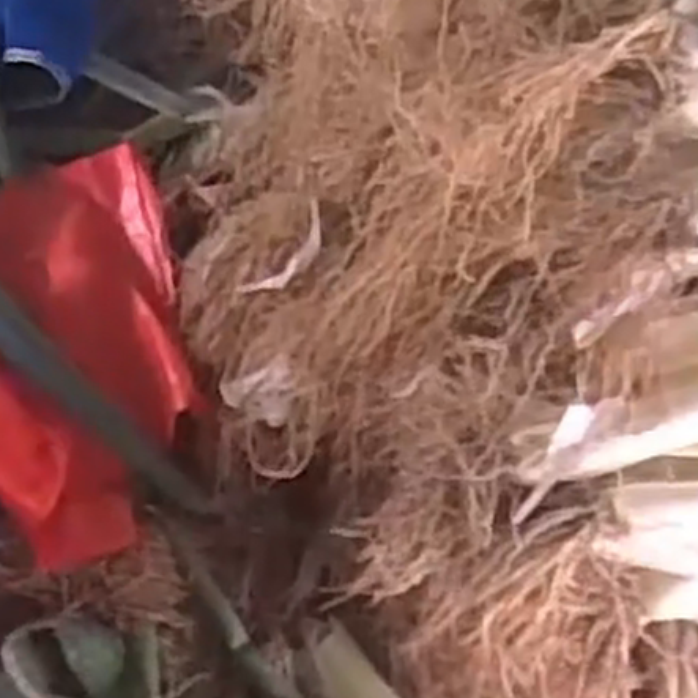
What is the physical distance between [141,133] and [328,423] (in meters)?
0.30

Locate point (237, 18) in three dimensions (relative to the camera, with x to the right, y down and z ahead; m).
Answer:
(-0.075, -0.222, 0.798)

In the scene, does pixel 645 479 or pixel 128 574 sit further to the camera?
pixel 128 574

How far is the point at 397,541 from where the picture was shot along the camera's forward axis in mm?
563

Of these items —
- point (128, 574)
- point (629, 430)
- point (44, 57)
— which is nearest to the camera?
point (629, 430)

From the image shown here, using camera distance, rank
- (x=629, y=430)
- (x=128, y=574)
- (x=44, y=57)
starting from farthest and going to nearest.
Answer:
(x=44, y=57)
(x=128, y=574)
(x=629, y=430)

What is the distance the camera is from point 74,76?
79.8 cm

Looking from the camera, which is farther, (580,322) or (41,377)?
(41,377)

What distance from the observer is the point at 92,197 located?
29.77 inches

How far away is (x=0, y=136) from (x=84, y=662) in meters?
0.36

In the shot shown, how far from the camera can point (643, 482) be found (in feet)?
1.78

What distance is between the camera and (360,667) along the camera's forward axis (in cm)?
64.9

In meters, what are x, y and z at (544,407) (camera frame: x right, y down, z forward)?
(0.089, 0.027, 0.561)

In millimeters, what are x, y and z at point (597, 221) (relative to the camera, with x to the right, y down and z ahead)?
(113, -59, 559)

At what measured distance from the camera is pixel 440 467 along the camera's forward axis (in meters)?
0.56

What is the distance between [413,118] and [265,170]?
0.555 ft

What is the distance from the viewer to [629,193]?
574 millimetres

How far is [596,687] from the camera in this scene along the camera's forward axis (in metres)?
0.58

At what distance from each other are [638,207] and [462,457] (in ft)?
0.47

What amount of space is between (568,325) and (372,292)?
0.09 m

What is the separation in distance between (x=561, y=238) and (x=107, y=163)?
13.26 inches

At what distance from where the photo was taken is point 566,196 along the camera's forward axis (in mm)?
564

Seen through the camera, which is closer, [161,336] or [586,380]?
[586,380]
